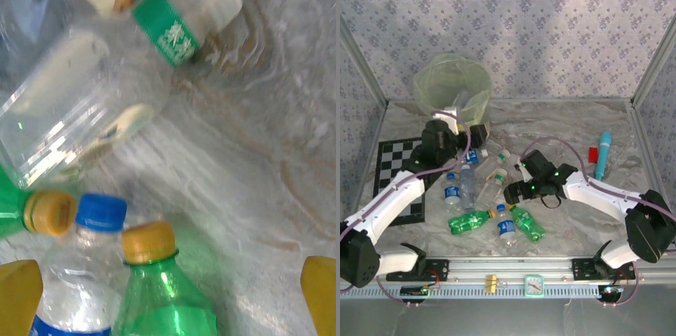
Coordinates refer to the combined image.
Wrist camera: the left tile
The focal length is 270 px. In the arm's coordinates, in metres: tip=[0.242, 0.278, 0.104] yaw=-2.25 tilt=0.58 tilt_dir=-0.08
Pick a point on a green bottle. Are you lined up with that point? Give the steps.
Green bottle: at (158, 315)
Spot straight below the gripper: (217, 226)
Error right in the picture ≈ -0.024 m
Error up in the picture ≈ -0.040 m
Picture right, in the arm's axes = (cos(yaw), sin(yaw)) = (cos(-2.25), sin(-2.25)) = (-0.628, -0.778)
Picture up, in the arm's axes = (-sin(yaw), cos(yaw)) = (0.778, -0.628)
Move = error right * picture right + error up * picture up = -0.024 * (-0.628, -0.778) + (-0.040) * (0.778, -0.628) = (-0.016, 0.044) m
Target = tip + move = (0.242, 0.278) + (-0.016, 0.044) = (0.226, 0.322) m
Length of the move = sqrt((-0.016)^2 + 0.044^2) = 0.047 m
Lined up (within 0.02 m)? 0.047 >= 0.02, so no
